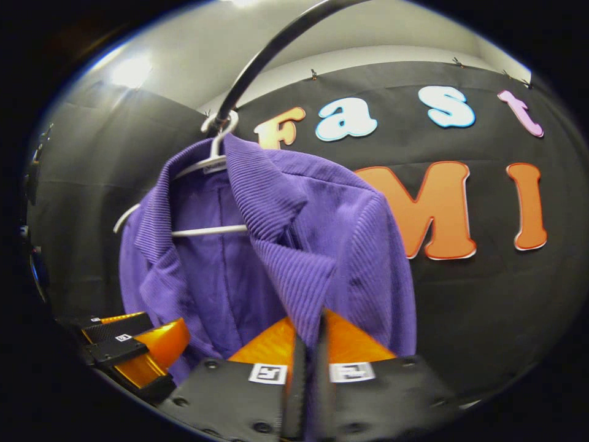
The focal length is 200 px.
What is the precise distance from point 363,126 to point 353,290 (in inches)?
27.46

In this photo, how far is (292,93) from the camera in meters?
0.88

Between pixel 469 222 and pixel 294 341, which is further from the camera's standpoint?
pixel 469 222

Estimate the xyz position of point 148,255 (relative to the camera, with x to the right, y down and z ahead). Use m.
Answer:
(-0.190, 0.048, 0.198)

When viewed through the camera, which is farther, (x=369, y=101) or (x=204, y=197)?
(x=369, y=101)

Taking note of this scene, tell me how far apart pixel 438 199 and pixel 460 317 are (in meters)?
0.41

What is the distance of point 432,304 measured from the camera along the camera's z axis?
416 millimetres

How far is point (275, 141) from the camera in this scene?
2.831 feet

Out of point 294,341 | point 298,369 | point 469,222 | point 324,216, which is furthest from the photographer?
point 469,222

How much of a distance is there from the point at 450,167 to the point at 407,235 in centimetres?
27.8

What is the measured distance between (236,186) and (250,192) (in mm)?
14

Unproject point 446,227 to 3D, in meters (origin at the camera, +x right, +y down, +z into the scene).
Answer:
(0.425, 0.018, 0.428)

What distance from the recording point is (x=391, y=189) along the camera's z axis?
0.54m

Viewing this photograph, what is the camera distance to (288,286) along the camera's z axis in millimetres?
112

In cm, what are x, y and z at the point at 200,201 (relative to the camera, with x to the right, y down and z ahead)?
(-13.1, -3.1, 25.2)

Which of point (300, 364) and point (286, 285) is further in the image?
point (286, 285)

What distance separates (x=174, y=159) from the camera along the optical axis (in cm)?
21.7

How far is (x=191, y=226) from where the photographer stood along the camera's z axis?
0.811ft

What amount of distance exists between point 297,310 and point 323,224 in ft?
0.29

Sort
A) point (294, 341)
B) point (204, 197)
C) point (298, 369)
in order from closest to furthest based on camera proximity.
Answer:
point (298, 369), point (294, 341), point (204, 197)

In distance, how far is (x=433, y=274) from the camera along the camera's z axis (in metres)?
0.43

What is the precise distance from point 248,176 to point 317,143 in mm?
663

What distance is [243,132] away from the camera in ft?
3.41
